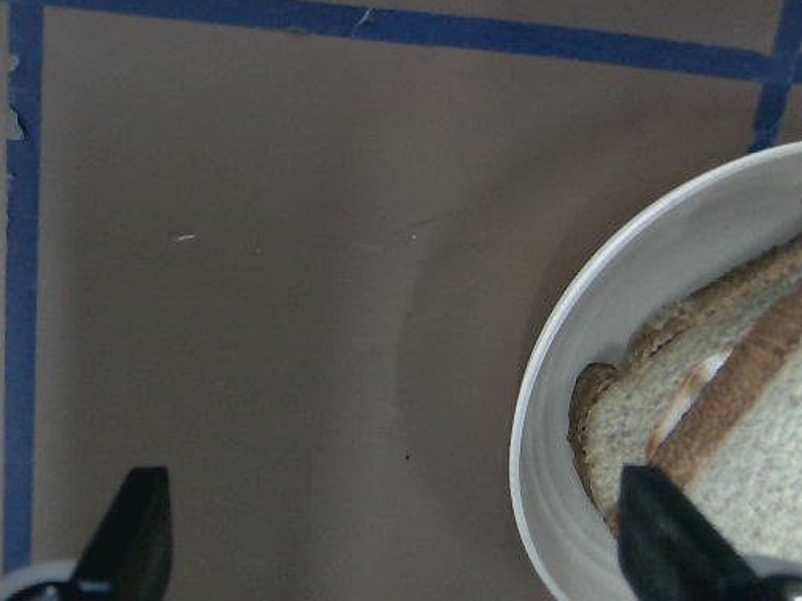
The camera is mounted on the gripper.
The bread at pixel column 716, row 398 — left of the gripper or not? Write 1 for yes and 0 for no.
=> 0
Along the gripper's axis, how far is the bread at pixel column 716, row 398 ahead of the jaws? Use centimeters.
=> The bread at pixel column 716, row 398: 6.9 cm.
